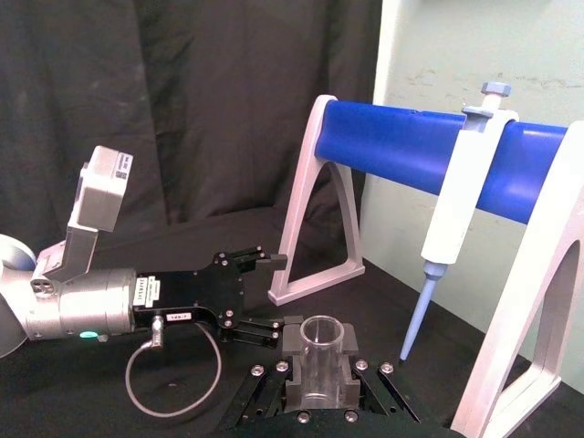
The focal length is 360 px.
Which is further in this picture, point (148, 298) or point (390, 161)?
point (390, 161)

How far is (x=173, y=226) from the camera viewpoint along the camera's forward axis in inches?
29.29

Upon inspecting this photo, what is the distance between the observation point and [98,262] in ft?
2.01

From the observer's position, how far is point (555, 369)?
0.35m

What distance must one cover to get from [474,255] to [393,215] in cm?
23.4

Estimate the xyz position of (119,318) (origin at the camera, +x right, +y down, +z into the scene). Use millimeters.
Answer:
(-144, 83, 300)

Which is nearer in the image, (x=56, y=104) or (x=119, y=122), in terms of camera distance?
(x=56, y=104)

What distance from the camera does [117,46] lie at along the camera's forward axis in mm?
595

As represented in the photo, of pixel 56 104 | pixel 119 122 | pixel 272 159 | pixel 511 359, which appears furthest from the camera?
pixel 272 159

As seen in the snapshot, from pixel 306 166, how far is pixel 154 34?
392 millimetres

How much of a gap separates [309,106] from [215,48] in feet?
0.75

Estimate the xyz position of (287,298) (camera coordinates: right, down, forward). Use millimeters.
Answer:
(-5, 111, 506)

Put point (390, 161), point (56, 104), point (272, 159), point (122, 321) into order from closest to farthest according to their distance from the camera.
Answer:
point (122, 321)
point (390, 161)
point (56, 104)
point (272, 159)

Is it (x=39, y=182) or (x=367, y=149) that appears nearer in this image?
(x=367, y=149)

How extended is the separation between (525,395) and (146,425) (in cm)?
36.6

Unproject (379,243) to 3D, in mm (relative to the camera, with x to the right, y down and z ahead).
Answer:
(248, 66, 1012)

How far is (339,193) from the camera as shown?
51.8 cm

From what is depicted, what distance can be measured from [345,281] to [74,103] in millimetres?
535

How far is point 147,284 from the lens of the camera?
32.3 centimetres

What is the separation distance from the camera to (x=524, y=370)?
0.40 meters

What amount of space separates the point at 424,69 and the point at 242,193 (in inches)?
18.91

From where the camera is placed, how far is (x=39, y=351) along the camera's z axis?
1.362 feet

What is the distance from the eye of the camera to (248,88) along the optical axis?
0.72 meters
